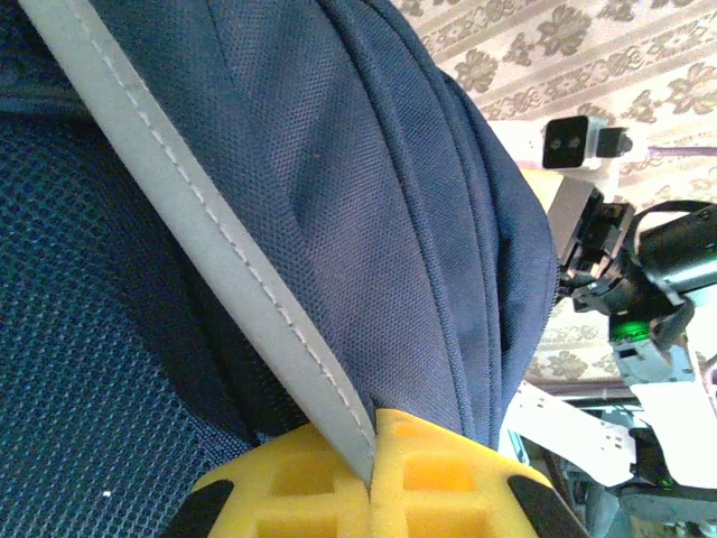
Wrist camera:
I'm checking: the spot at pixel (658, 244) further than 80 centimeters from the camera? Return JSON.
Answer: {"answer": false}
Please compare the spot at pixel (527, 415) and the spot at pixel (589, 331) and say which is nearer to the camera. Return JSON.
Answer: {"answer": "spot at pixel (527, 415)"}
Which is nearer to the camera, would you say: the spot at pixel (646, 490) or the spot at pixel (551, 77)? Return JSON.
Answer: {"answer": "spot at pixel (646, 490)"}
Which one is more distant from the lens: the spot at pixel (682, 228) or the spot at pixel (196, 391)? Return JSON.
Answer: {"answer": "spot at pixel (682, 228)"}
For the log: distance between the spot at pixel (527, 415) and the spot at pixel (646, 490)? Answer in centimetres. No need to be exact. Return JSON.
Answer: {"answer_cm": 15}
